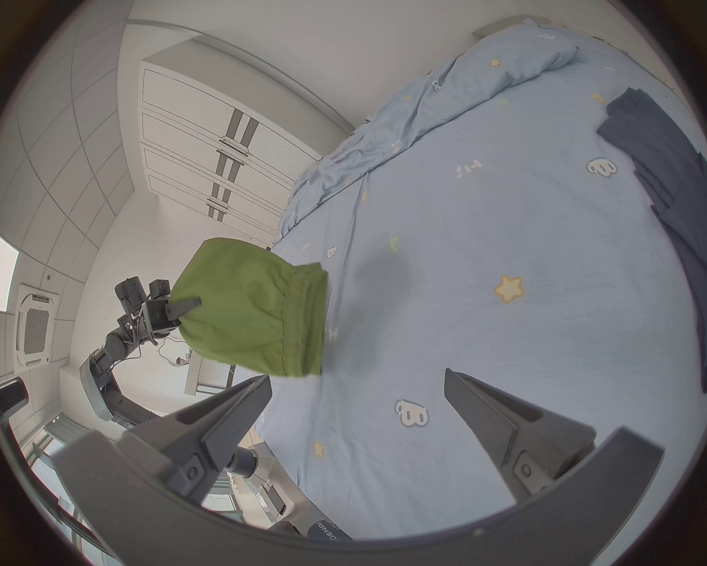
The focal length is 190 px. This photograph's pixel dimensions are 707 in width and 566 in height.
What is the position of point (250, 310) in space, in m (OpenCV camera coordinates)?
(-0.158, 0.041, 0.271)

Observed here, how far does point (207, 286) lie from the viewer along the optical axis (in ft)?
0.84

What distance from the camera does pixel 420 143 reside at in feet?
1.38

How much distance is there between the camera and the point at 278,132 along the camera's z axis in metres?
0.95

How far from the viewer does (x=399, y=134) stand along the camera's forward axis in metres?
0.46

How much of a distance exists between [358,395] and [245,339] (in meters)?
0.21

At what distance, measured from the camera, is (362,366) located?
312 millimetres

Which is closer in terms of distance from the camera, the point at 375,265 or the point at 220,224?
the point at 375,265

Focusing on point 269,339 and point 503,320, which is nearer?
point 503,320

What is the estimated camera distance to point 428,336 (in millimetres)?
246

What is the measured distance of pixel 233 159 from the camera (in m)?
1.13

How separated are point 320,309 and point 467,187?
325 millimetres

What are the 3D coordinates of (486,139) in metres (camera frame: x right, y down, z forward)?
(0.261, -0.281, 0.268)

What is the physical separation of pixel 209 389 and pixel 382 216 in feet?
11.94

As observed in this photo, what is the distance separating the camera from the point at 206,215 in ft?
6.00

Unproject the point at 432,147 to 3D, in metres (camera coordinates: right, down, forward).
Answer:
(0.193, -0.331, 0.380)

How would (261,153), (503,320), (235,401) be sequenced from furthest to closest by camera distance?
1. (261,153)
2. (503,320)
3. (235,401)

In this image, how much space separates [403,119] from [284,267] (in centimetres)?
54.1

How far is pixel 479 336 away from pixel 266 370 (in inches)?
11.93

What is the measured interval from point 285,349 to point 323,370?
0.14 meters

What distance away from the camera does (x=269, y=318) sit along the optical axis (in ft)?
0.92

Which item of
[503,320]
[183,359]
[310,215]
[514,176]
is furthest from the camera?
[183,359]

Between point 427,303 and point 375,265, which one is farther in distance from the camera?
point 375,265
